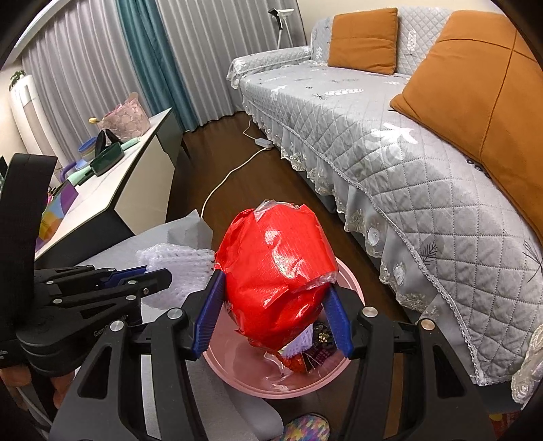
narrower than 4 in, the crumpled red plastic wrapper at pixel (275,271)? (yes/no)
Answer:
Yes.
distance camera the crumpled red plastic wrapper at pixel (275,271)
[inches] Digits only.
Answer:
4
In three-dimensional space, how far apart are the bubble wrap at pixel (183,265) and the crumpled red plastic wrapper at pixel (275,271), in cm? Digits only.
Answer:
12
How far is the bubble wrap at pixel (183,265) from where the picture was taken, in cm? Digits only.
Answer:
18
